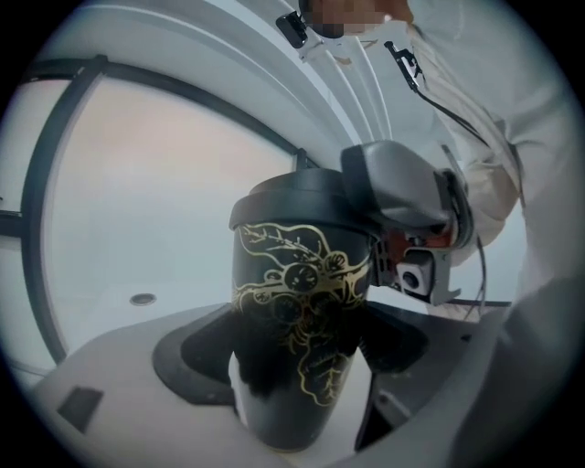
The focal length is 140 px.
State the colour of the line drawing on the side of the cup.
The line drawing is gold.
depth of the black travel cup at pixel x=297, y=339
6.5 cm
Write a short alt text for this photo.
A fisheye view shows a black lidded cup with a gold plant design between dark gripper fingers, with a person in pale clothing behind.
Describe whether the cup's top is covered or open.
The cup's top is covered by a lid.
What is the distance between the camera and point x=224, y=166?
78.2 cm
